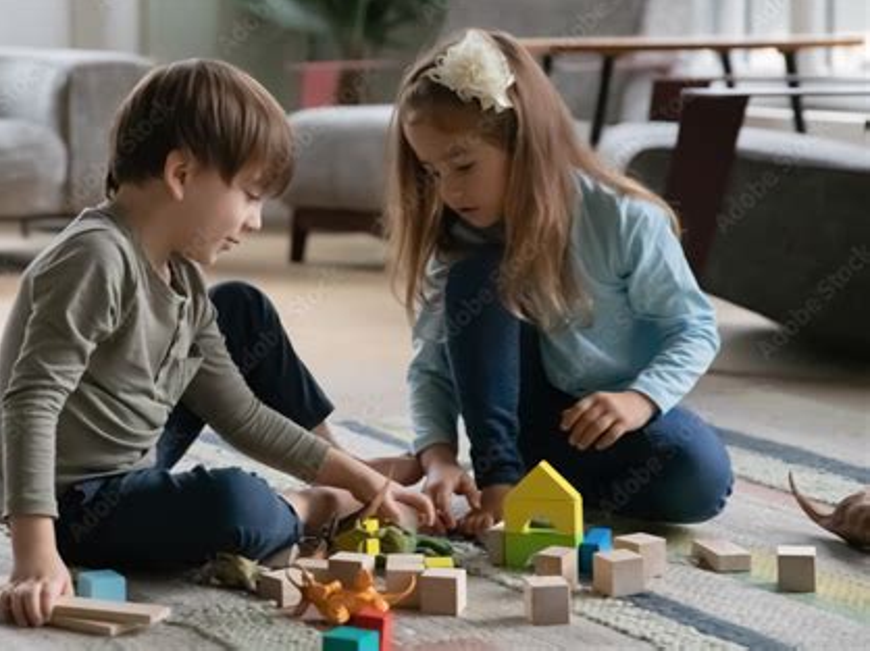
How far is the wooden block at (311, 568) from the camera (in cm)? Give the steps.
Edge pixels: (293, 565), (328, 565)
Actual span ≈ 3.2 cm
Span in the image = 328 - 293 = 35 px
Focal length ≈ 4410 px
Depth = focal length × actual span / span in the image = 4410 × 3.2 / 35 = 403.2 cm
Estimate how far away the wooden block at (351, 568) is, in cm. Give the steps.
Edge pixels: (327, 568), (374, 568)
Actual span ≈ 4.1 cm
Span in the image = 374 - 327 = 47 px
Depth = focal length × actual span / span in the image = 4410 × 4.1 / 47 = 384.7 cm
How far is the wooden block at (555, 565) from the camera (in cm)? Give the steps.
Edge pixels: (532, 567), (578, 567)
Actual span ≈ 4.1 cm
Span in the image = 578 - 532 = 46 px
Depth = focal length × actual span / span in the image = 4410 × 4.1 / 46 = 393.1 cm
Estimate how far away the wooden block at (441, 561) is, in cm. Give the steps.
Edge pixels: (423, 562), (455, 562)
Actual span ≈ 2.9 cm
Span in the image = 455 - 423 = 32 px
Depth = focal length × actual span / span in the image = 4410 × 2.9 / 32 = 399.7 cm
